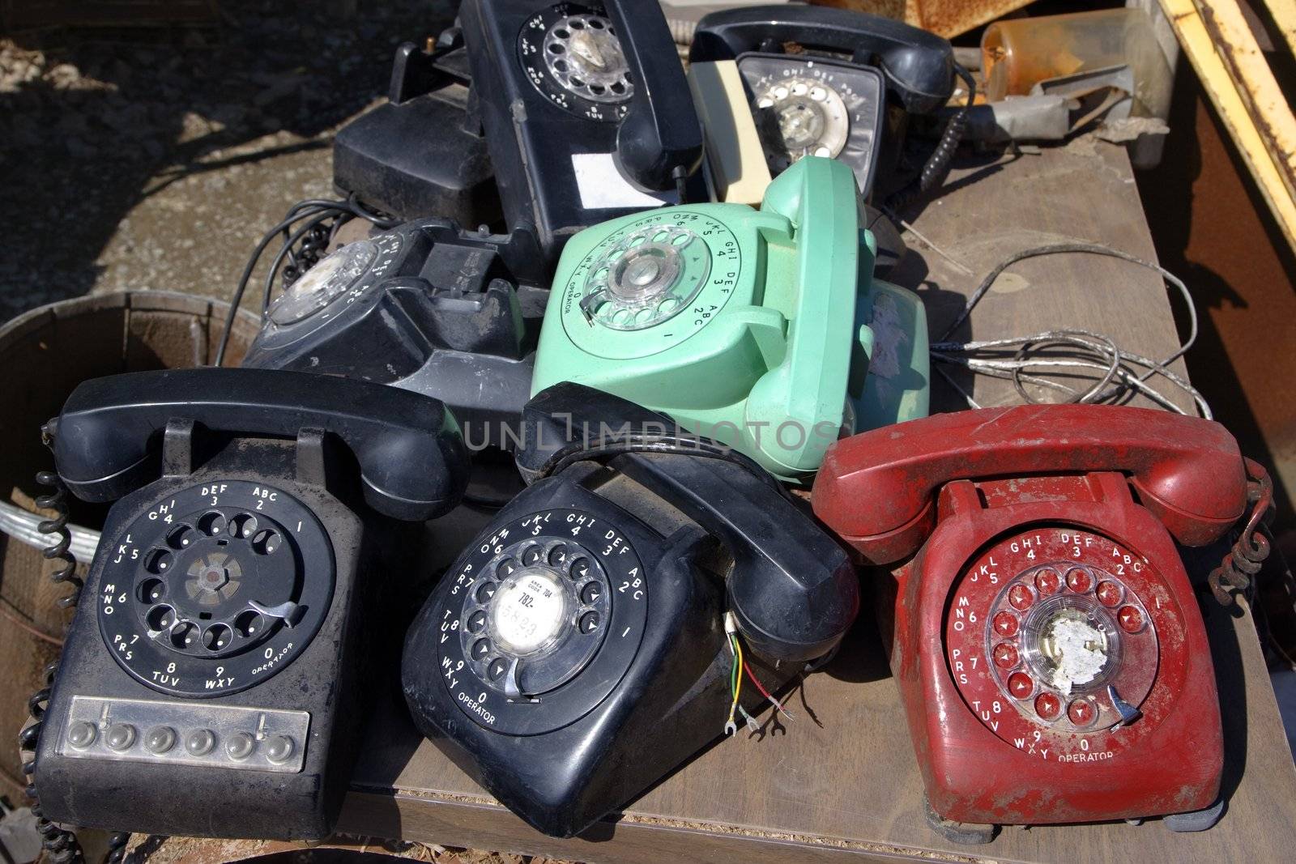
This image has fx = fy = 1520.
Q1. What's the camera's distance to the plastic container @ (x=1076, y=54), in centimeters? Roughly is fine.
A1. ~118 centimeters

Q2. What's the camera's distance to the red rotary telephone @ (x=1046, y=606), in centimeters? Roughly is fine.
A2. ~71 centimeters

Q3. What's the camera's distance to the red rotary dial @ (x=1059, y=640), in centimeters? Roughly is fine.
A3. ~70 centimeters

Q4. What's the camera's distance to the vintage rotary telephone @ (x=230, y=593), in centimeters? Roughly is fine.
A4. ~74 centimeters

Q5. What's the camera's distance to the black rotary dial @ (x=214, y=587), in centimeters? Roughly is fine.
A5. ~74 centimeters

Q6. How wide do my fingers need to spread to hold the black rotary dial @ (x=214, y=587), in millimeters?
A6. ~119 millimeters

